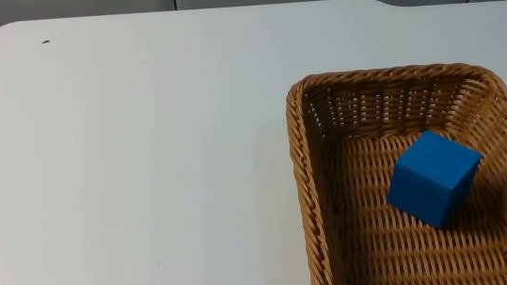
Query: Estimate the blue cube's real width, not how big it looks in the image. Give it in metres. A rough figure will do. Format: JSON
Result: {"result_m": 0.06}
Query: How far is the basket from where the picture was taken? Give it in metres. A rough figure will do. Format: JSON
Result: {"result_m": 0.43}
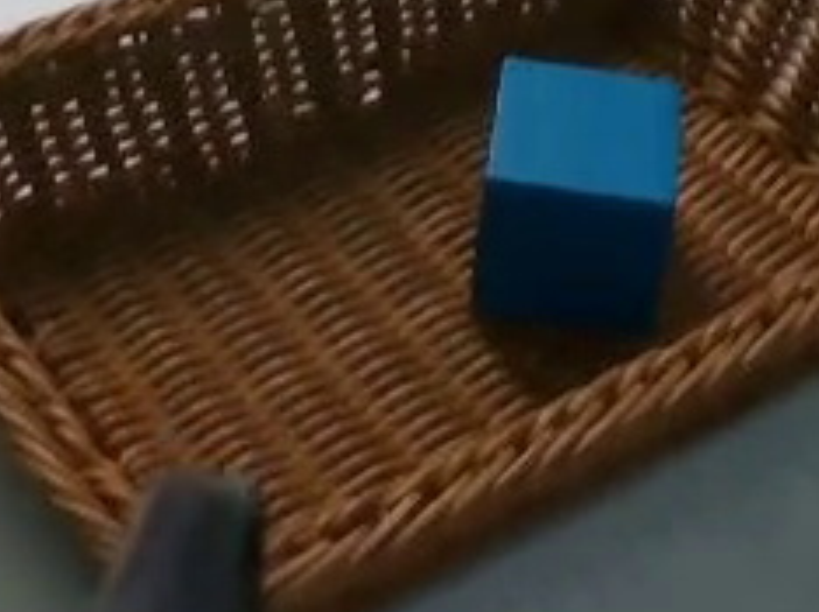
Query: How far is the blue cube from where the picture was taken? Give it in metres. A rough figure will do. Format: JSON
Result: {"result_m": 0.55}
